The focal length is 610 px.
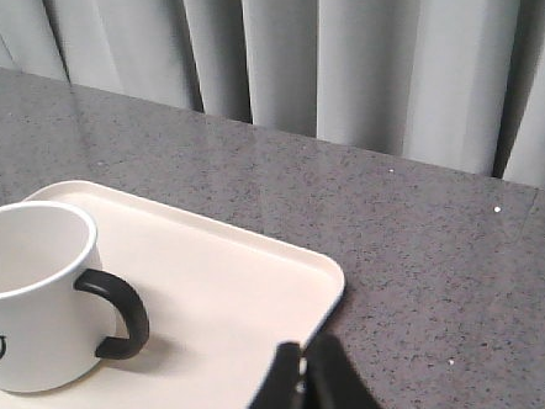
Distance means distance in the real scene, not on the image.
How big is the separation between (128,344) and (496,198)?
345mm

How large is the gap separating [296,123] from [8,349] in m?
0.421

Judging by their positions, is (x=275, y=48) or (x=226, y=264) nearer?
(x=226, y=264)

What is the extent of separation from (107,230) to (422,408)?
11.82 inches

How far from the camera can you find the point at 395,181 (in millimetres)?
576

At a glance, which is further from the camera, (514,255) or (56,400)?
(514,255)

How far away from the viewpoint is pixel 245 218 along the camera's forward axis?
0.535 m

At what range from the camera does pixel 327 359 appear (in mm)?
101

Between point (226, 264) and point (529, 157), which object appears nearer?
point (226, 264)

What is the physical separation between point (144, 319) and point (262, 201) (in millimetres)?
217

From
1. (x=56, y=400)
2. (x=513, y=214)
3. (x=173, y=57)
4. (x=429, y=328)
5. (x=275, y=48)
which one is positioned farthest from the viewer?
(x=173, y=57)

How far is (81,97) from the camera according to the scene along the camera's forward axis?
29.89 inches

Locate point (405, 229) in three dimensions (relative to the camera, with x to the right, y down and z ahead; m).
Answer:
(0.113, 0.022, 0.512)

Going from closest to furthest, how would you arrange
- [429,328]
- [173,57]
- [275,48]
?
[429,328] < [275,48] < [173,57]

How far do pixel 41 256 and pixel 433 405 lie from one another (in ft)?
0.900

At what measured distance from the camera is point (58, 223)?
16.08 inches

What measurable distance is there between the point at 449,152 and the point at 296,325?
10.26 inches

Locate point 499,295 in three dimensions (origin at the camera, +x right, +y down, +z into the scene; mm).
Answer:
(168, 67, 440)

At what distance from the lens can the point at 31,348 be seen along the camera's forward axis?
1.167 feet

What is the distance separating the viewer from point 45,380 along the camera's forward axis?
0.375 meters

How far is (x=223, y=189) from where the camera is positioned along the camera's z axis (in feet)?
1.891

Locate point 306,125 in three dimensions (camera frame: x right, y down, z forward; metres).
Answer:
(0.039, -0.090, 0.688)

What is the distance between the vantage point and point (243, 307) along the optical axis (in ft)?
1.438
